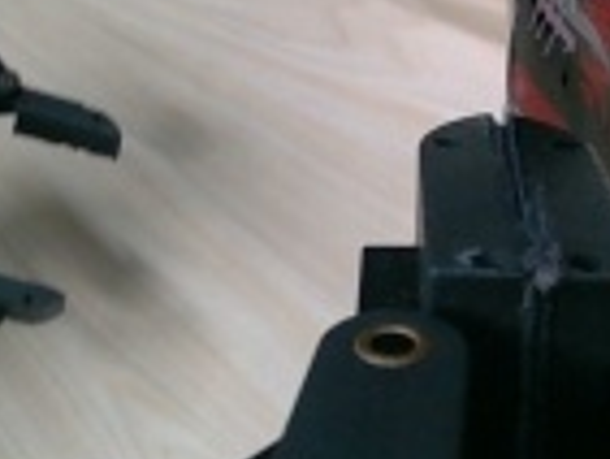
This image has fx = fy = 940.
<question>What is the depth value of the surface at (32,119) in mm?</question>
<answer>369</answer>
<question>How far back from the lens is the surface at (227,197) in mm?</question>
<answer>397</answer>
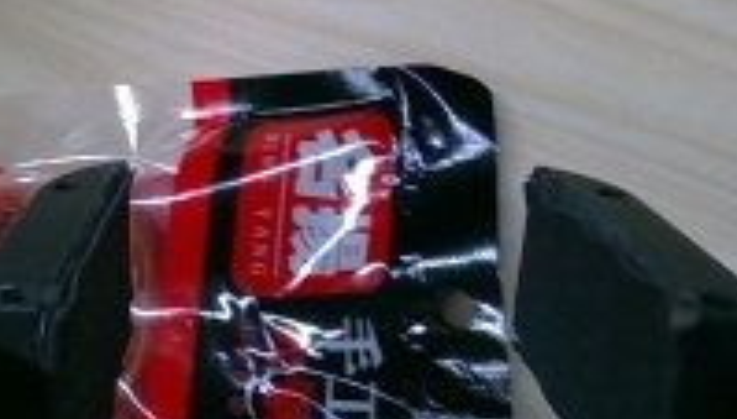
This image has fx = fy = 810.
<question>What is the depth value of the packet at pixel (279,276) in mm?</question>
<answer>163</answer>
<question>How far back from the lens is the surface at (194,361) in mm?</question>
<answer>156</answer>
